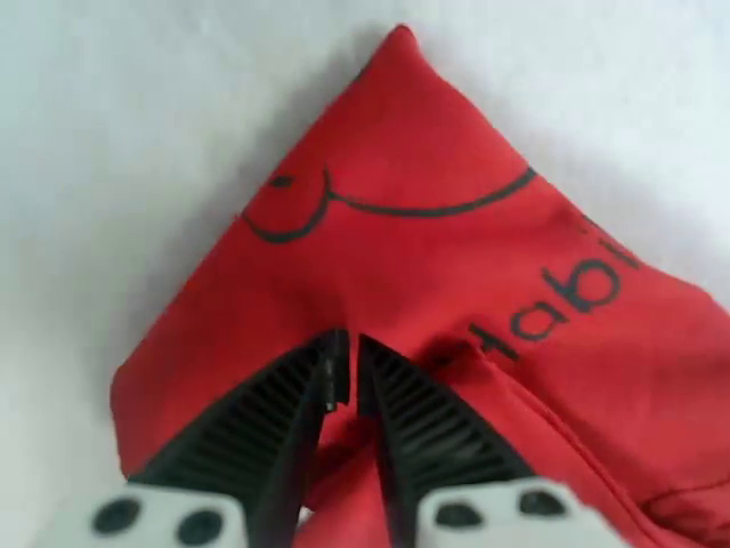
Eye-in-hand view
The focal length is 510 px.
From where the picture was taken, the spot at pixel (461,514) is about 7.5 cm away.
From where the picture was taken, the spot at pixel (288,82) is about 14.7 cm away.
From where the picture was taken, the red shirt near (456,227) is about 14.7 cm away.
